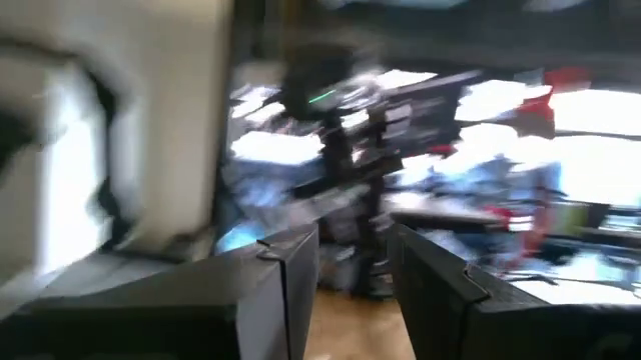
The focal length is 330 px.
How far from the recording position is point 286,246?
83mm

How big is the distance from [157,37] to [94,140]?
272mm

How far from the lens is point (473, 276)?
0.068 metres

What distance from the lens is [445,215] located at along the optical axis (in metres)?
1.142

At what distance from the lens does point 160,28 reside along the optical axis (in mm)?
736

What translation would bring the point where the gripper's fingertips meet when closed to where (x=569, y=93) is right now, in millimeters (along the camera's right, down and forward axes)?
(479, -192, 538)

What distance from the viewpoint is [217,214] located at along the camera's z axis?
74.0 cm

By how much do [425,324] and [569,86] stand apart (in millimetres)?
749

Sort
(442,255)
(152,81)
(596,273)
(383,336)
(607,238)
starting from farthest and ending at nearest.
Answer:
(596,273) → (607,238) → (152,81) → (383,336) → (442,255)

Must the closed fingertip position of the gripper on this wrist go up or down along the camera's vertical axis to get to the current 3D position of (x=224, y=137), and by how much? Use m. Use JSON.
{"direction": "up", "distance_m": 0.113}

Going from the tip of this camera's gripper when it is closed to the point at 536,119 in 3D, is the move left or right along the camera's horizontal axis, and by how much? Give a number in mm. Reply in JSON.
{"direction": "right", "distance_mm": 401}

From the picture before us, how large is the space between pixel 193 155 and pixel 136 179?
0.489ft

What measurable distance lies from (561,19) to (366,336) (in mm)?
3732

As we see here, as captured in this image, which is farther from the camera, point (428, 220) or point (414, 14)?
point (414, 14)

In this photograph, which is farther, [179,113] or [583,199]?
[583,199]

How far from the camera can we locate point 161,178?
2.559ft

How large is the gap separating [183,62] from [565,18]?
3.665m

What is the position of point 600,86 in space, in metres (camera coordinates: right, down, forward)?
(2.667, -0.906, 3.122)

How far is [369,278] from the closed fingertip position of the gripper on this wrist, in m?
0.652

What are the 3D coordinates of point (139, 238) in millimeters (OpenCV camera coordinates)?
(-464, 147, 797)

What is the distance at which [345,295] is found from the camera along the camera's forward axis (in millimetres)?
707

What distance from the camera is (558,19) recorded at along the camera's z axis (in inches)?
119.29

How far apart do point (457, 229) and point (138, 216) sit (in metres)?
1.005

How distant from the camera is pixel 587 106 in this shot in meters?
3.103

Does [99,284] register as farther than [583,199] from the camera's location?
No

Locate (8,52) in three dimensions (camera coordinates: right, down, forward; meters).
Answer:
(-0.613, -0.244, 0.619)

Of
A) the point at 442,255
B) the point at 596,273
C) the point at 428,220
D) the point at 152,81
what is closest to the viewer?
the point at 442,255
